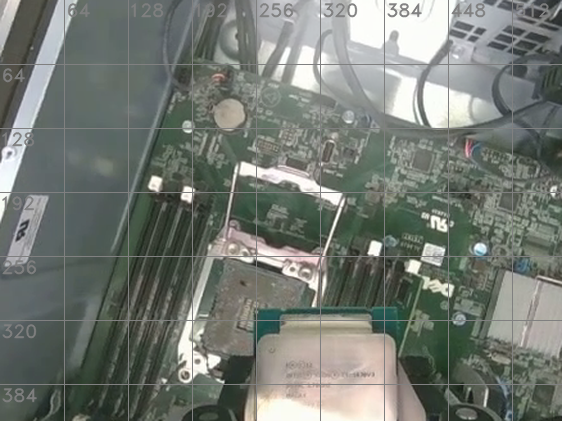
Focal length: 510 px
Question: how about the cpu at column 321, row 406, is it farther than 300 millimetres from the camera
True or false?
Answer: False

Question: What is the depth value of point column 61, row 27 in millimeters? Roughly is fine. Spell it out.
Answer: One hundred seventy-three millimetres

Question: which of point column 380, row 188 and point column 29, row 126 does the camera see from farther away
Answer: Point column 380, row 188

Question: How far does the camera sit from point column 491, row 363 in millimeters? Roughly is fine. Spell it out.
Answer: Three hundred nine millimetres

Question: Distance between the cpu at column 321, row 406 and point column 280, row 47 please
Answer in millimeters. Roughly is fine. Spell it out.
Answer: Two hundred forty-one millimetres

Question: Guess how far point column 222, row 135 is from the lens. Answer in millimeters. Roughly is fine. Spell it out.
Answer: Three hundred nineteen millimetres

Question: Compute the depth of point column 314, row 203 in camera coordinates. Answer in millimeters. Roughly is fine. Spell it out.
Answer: Three hundred sixteen millimetres

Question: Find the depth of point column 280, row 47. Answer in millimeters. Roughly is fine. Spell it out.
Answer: Three hundred thirty millimetres

